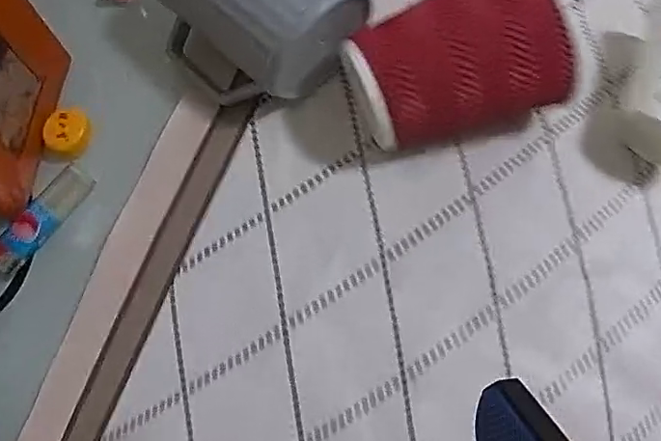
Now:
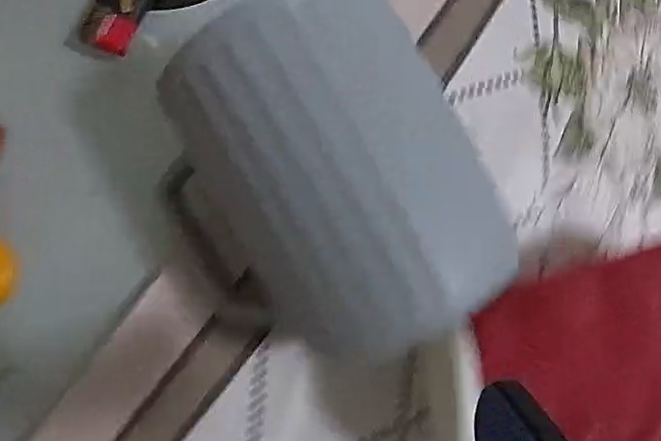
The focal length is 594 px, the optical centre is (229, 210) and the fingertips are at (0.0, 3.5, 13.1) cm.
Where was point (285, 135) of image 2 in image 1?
out of view
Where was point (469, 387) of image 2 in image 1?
[368, 82]
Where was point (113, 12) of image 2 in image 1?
out of view
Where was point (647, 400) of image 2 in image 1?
[487, 62]
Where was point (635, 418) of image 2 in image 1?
[481, 76]
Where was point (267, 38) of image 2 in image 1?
out of view
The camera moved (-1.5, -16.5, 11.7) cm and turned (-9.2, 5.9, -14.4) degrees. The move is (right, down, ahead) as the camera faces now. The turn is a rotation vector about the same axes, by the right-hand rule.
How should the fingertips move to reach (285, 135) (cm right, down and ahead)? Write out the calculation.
In image 1: out of view, so can't triangulate
Depth by eye ≈ 17.7 cm
Right of the camera = (x - centre x) * depth / focal length = (285 - 229) * 17.7 / 594 = 1.7 cm
Down from the camera = (y - centre y) * depth / focal length = (135 - 210) * 17.7 / 594 = -2.2 cm
From the fingertips = (right, down, depth) - fingertips = (1.7, -2.2, 17.7) - (0.0, 3.5, 13.1) = (1.7, -5.7, 4.6) cm
Between the fingers? no
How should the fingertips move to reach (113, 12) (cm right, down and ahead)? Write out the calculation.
In image 1: out of view, so can't triangulate
Depth by eye ≈ 24.5 cm
Right of the camera ≈ -5.1 cm
Down from the camera ≈ -8.6 cm
From the fingertips = (right, down, depth) - fingertips = (-5.1, -8.6, 24.5) - (0.0, 3.5, 13.1) = (-5.1, -12.1, 11.4) cm
Between the fingers? no
